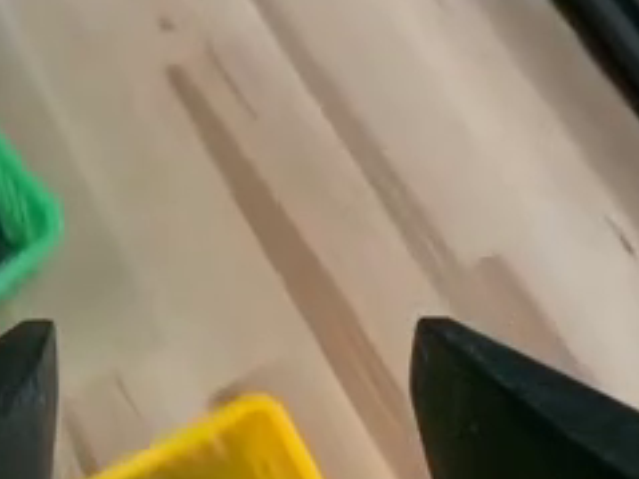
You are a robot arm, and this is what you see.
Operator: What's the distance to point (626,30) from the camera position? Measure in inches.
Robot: Approximately 12.8 in
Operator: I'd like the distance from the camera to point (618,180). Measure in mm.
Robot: Approximately 326 mm
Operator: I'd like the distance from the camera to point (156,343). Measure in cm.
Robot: Approximately 29.6 cm
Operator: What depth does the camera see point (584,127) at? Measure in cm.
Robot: Approximately 33.0 cm
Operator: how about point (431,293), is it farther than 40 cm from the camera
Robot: No
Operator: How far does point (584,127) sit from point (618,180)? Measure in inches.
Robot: Approximately 0.9 in
